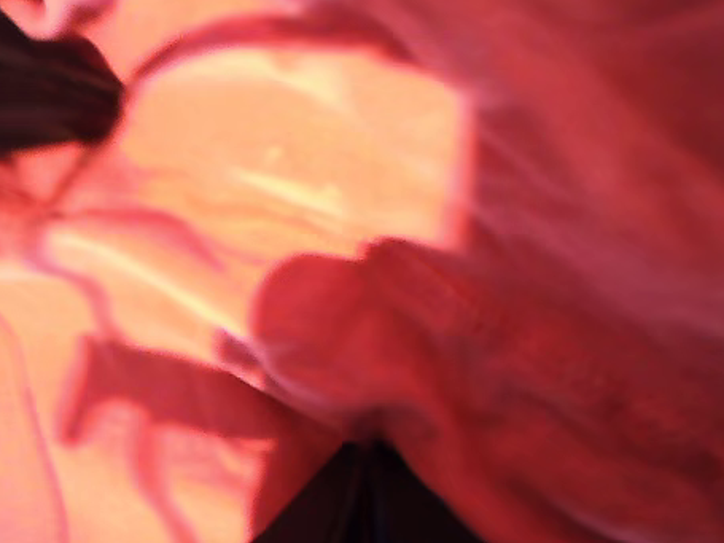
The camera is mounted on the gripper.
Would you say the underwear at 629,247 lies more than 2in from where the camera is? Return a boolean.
True
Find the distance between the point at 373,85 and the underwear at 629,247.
About 1.7in apart.
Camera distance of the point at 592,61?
Close to 3.9in.
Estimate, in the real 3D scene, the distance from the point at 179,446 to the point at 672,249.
About 3.9in apart.
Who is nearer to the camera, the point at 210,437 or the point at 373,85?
The point at 373,85 is in front.
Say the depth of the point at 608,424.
About 4.2in.
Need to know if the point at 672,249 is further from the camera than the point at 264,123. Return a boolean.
False
